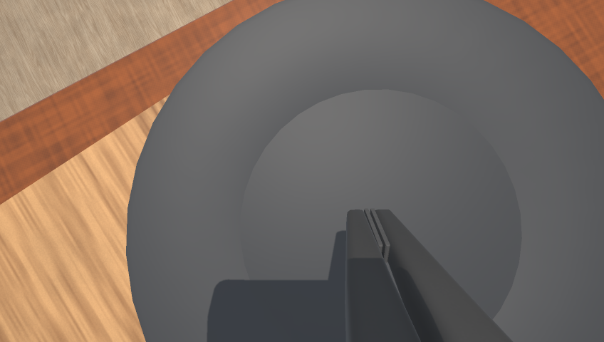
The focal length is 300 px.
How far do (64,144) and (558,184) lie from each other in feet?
0.914

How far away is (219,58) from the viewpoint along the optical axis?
0.542 ft

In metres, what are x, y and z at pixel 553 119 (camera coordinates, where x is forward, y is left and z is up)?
(0.164, -0.136, 0.028)

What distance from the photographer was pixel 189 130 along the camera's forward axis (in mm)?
164

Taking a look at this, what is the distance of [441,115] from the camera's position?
0.173 meters

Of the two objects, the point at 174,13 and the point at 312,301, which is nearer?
the point at 312,301

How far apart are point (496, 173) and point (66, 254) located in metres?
0.247

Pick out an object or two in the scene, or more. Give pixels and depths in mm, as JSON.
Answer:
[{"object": "plate", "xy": [376, 137], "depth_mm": 172}]

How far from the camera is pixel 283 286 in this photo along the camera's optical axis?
0.548 feet

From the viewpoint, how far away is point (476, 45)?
0.547ft

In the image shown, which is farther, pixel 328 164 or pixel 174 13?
pixel 174 13

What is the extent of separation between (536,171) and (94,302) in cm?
25.6

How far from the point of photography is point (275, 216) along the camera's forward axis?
17.0 cm

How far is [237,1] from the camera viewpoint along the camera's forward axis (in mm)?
184

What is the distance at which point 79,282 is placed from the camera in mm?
172

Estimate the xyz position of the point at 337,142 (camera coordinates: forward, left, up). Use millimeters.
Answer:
(172, -20, 16)

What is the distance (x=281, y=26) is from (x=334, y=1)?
3.2cm
